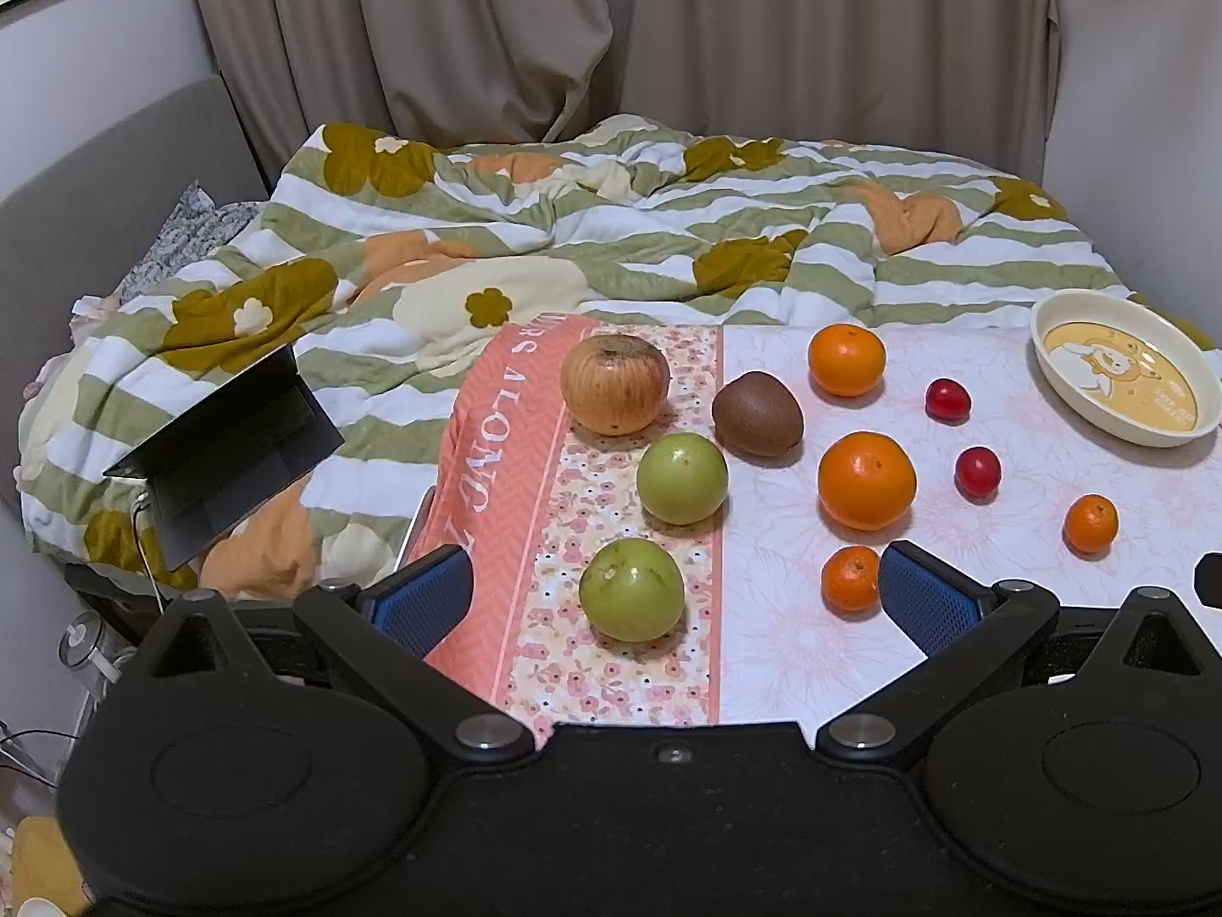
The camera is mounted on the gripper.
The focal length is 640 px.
Q1. How wide is the green apple at pixel column 633, row 597 from the gripper's point of view? [metres] Roughly is fine. Leave out the unit.
A1. 0.05

Q2. how wide would u say the kiwi is
[metres] Roughly is fine. Leave out the unit.
A2. 0.06

Q3. closer one? the green apple at pixel column 633, row 597 / the kiwi
A3. green apple

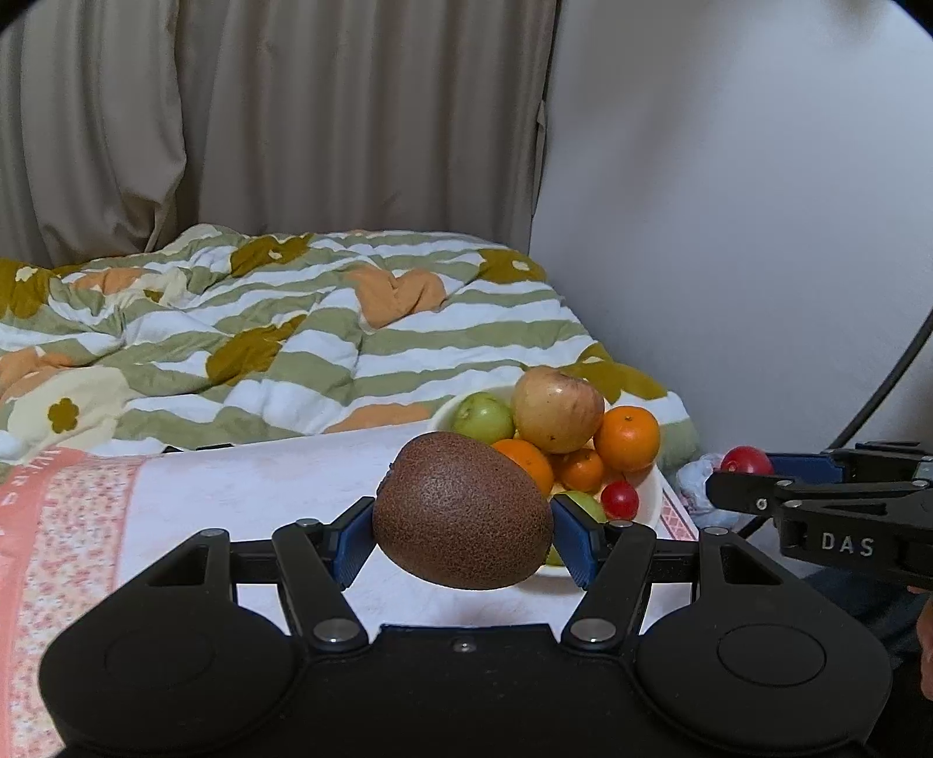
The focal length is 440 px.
Q4. How wide is the brown kiwi from the gripper's point of view? [metres] Roughly is fine. Leave out the unit.
A4. 0.06

Q5. closer one? the red cherry tomato at pixel column 620, row 498 / the brown kiwi
A5. brown kiwi

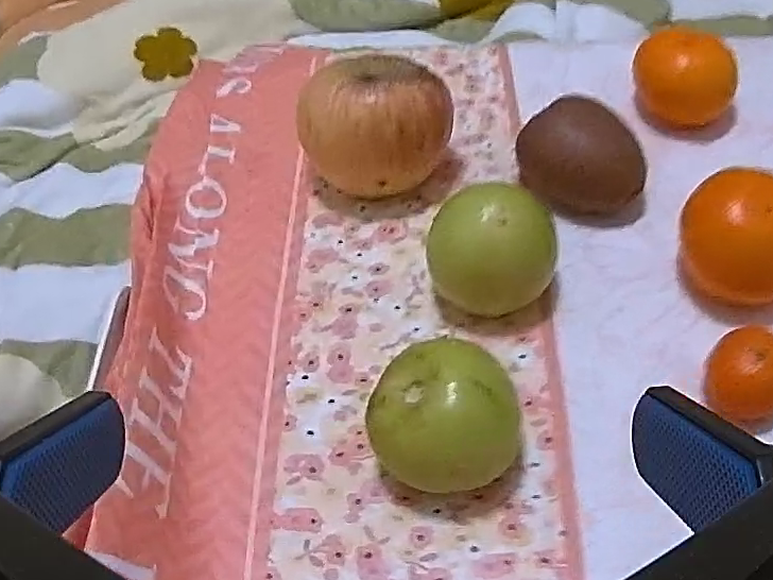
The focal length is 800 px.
Q6. closer one? the kiwi / the green apple at pixel column 443, row 419
A6. green apple

